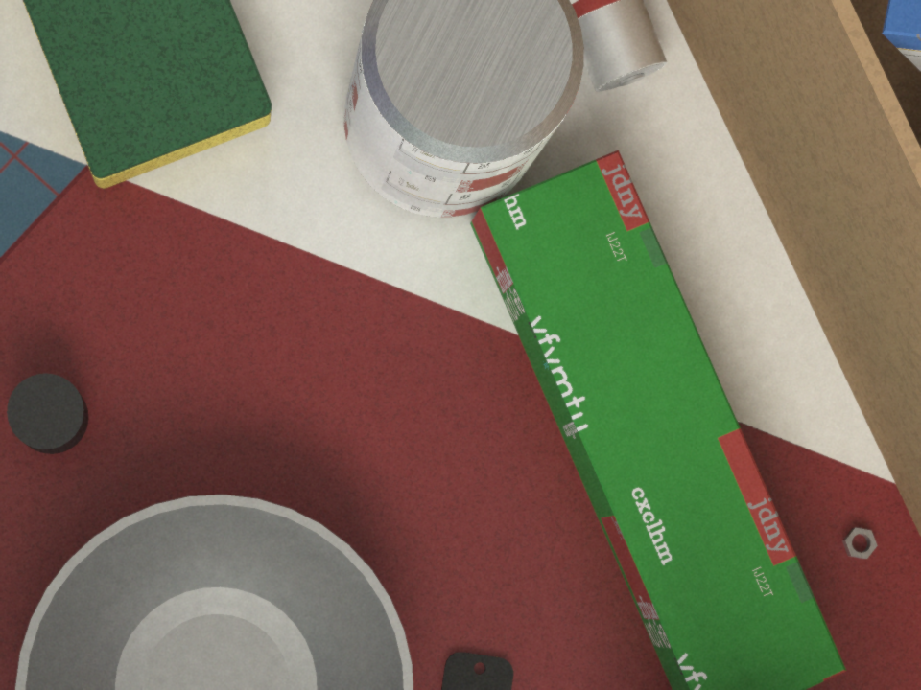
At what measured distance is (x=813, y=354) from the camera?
901mm

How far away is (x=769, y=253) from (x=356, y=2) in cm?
16.4

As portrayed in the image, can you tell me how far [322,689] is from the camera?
87.1 centimetres

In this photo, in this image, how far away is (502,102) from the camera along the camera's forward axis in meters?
0.775

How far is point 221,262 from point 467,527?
0.398 feet

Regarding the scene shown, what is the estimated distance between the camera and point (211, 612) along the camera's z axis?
87.2 centimetres

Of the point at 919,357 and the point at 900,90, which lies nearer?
the point at 919,357

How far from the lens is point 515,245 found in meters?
0.856

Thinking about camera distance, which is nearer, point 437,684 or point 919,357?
point 919,357

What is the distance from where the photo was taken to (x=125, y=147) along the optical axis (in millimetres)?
859

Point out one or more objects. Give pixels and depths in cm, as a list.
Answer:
- can [459, 97]: 77.4 cm
- battery [618, 41]: 87.8 cm

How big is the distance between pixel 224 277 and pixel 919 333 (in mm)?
236

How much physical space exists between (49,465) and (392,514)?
0.377ft

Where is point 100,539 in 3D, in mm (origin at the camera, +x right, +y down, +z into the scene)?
(-113, 61, 829)

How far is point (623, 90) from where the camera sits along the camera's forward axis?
2.963ft

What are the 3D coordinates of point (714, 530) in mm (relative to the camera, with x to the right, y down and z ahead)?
(82, 60, 853)

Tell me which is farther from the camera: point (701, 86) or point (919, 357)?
point (701, 86)

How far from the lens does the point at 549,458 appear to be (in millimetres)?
891
